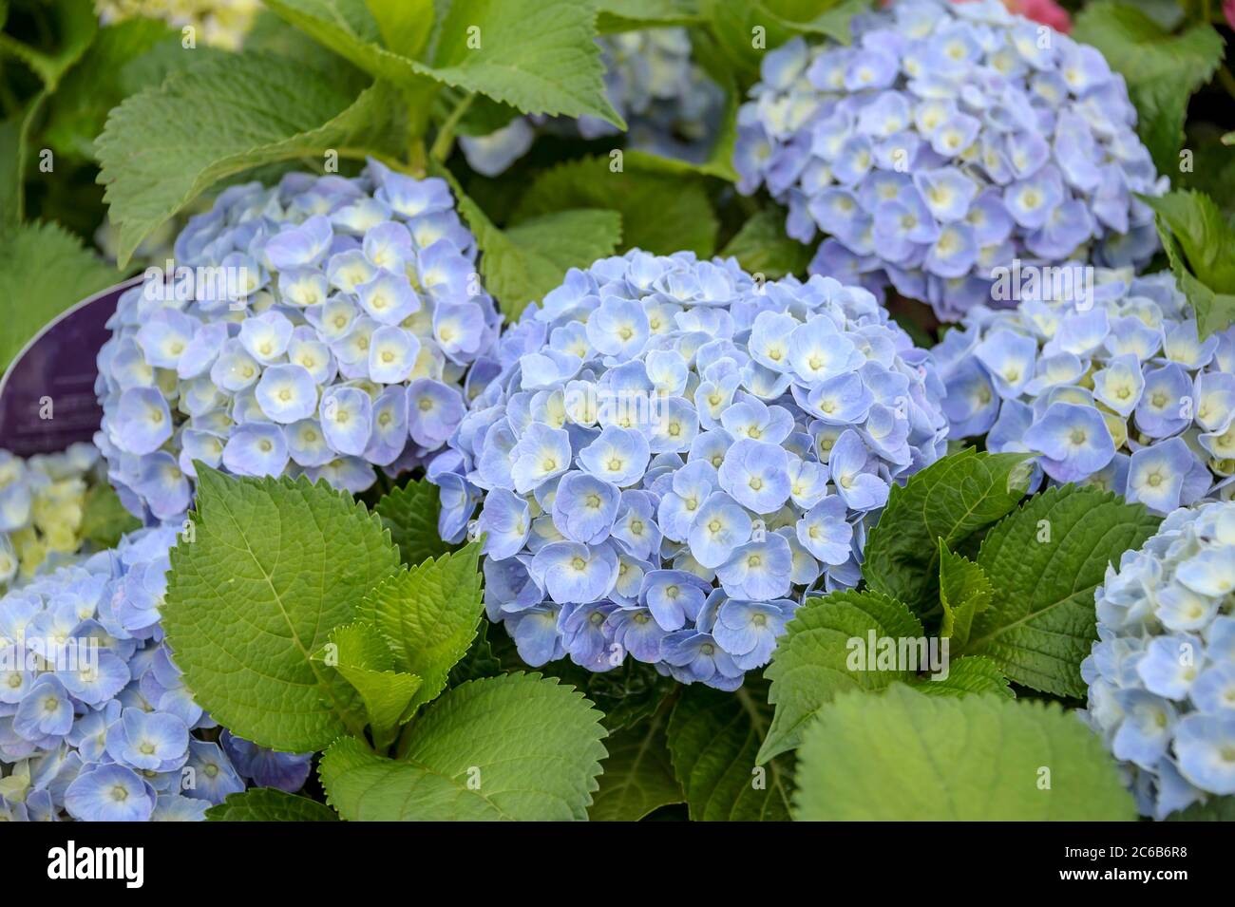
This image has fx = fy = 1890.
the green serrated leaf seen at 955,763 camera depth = 62.4 cm
